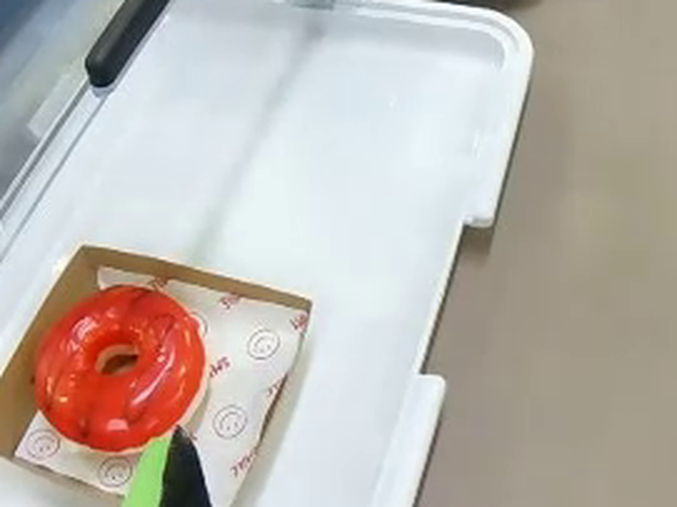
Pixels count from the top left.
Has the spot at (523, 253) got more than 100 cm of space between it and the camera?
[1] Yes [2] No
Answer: 2
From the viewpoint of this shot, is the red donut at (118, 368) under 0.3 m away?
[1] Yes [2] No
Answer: 2
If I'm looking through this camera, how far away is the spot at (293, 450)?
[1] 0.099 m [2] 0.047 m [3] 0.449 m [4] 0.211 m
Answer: 3
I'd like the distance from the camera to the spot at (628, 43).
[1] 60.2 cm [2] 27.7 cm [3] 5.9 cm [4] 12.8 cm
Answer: 1
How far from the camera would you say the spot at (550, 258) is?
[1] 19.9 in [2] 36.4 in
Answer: 1
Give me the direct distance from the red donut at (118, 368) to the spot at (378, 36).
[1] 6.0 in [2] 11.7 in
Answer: 2
